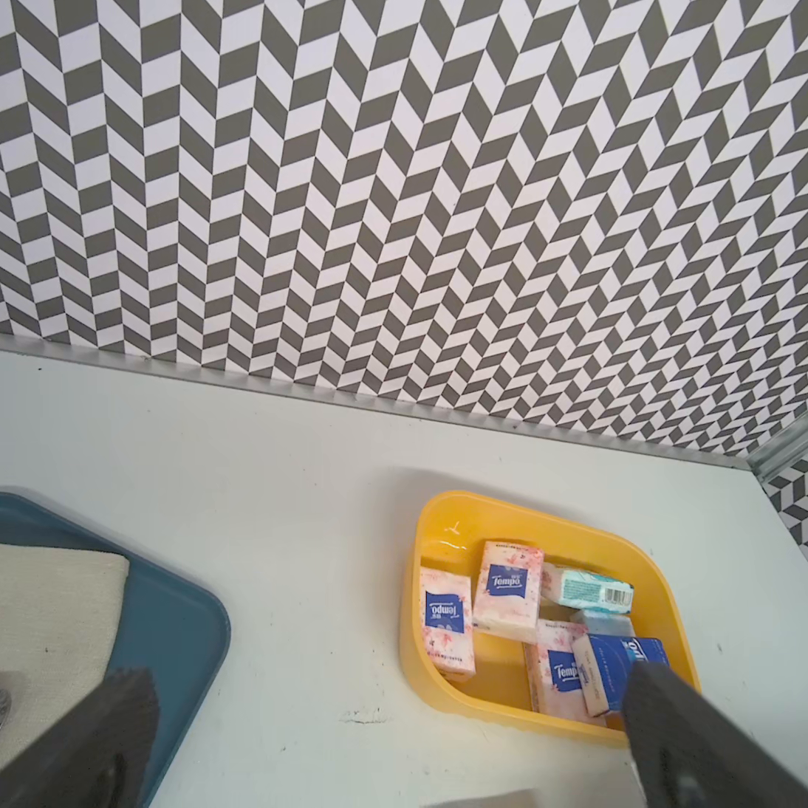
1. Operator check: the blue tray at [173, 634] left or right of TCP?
left
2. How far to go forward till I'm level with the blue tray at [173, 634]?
~18.6 cm
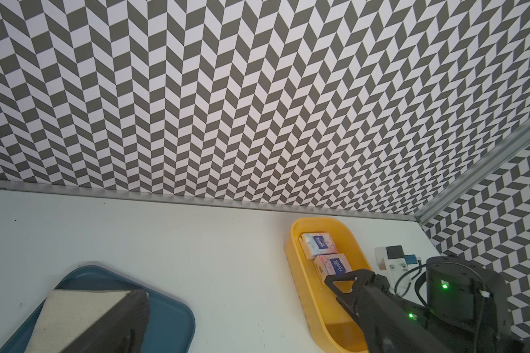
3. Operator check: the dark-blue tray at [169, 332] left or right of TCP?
left
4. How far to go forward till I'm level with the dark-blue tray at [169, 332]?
~13.8 cm
